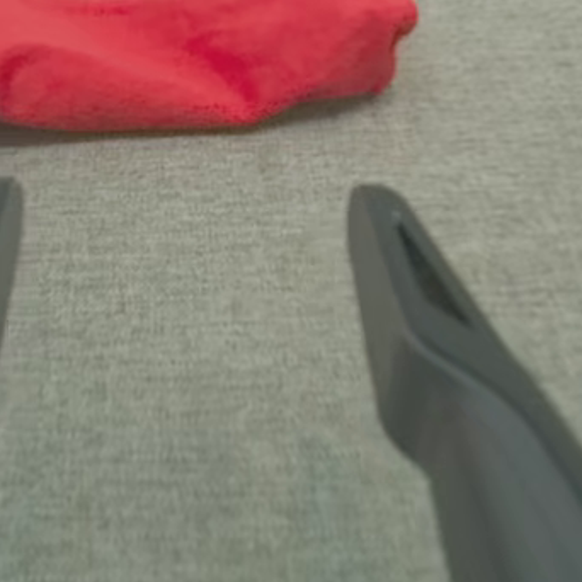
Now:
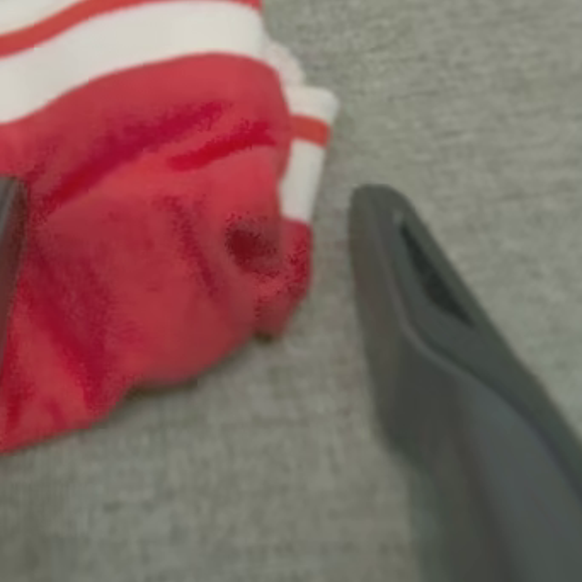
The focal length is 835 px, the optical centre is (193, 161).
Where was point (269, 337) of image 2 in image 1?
[368, 106]
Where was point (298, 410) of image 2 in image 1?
[381, 133]
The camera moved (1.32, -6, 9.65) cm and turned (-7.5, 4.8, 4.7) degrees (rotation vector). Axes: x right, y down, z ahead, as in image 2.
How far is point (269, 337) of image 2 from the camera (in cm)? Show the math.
Match in image 1: (368, 106)
Lens distortion: small
Without the rotation = (368, 106) rotated by (7.5, -4.8, -4.7) degrees = (289, -15)
Parallax in y = -15 − 337 = -352 px
Pixels from centre = -15 − 161 = -176 px
Depth = (focal length × move down − pixels from centre × move ahead) ÷ parallax = (835 × (-6) − (-176) × 9.65) ÷ (-352) = (-5010 − (-1698.4)) ÷ (-352) = -3311.6 ÷ (-352) = 9.4 cm
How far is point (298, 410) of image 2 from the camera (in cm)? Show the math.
Match in image 1: (381, 133)
Lens distortion: small
Without the rotation = (381, 133) rotated by (7.5, -4.8, -4.7) degrees = (303, 11)
Parallax in y = 11 − 410 = -399 px
Pixels from centre = 11 − 161 = -150 px
Depth = (focal length × move down − pixels from centre × move ahead) ÷ parallax = (835 × (-6) − (-150) × 9.65) ÷ (-399) = (-5010 − (-1447.5)) ÷ (-399) = -3562.5 ÷ (-399) = 8.9 cm
